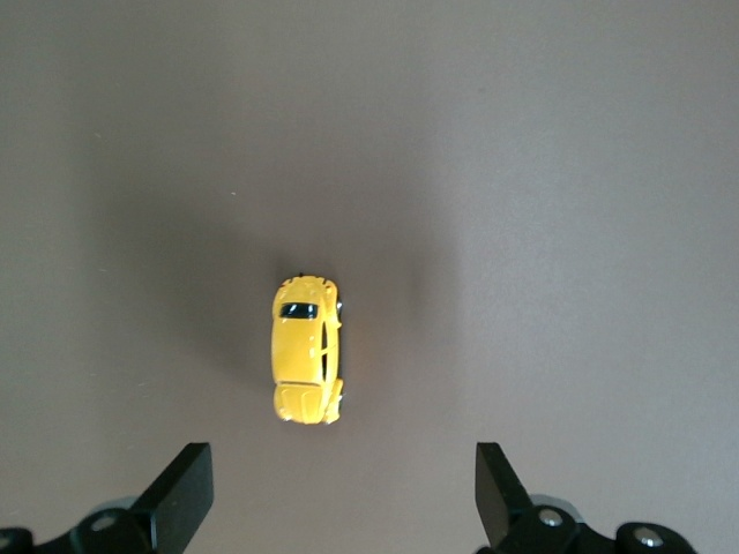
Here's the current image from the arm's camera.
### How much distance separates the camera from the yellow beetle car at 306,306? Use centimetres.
~29.3cm

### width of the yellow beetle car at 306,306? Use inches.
~1.8in

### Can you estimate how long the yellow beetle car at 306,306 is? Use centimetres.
~10.3cm

